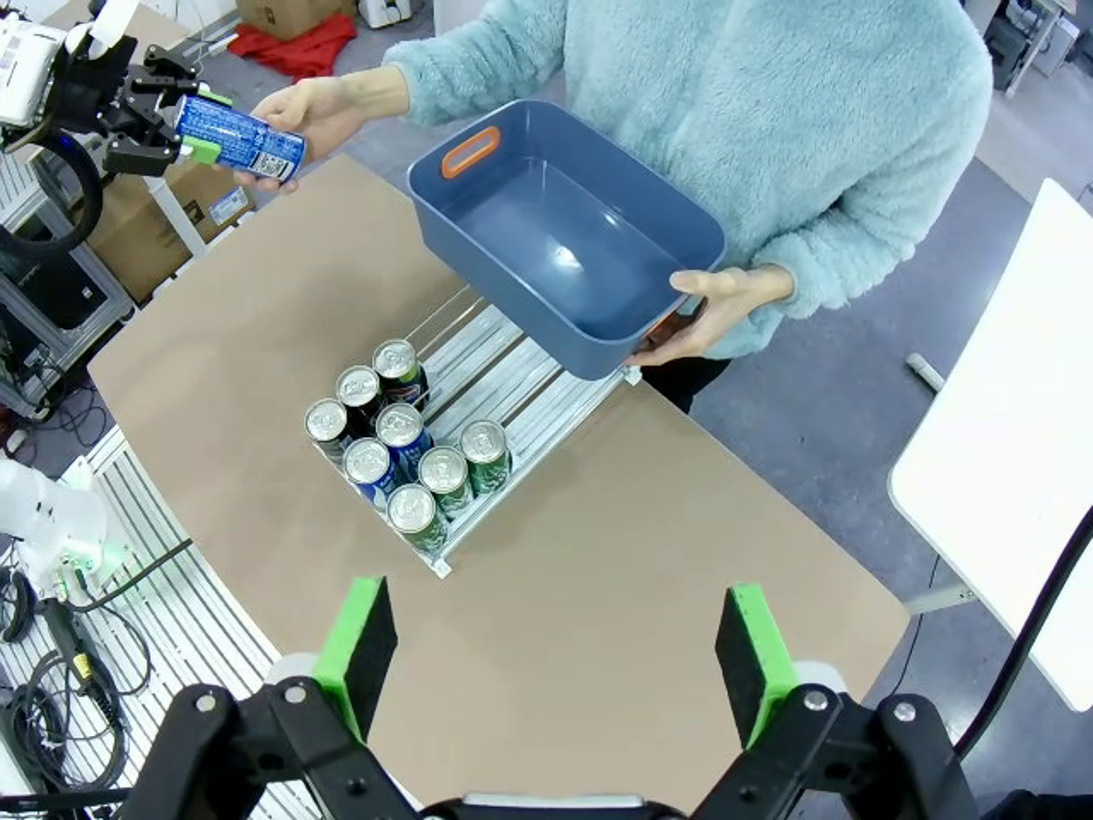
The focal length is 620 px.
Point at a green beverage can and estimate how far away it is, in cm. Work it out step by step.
Location: (484, 445)
Edges: (466, 460), (508, 451)
Size in pixels = sqrt((508 - 466)^2 + (460 - 451)^2) = 43 px
True size ≈ 4.5 cm
Depth = focal length * true size / size in pixels = 620 * 4.5 / 43 = 64.9 cm
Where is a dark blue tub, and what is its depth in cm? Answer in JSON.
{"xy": [537, 209], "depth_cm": 67.1}
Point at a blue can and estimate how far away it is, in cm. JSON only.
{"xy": [257, 149], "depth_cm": 46.7}
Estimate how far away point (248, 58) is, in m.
2.430
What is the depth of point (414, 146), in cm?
215.3
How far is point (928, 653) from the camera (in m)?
1.540
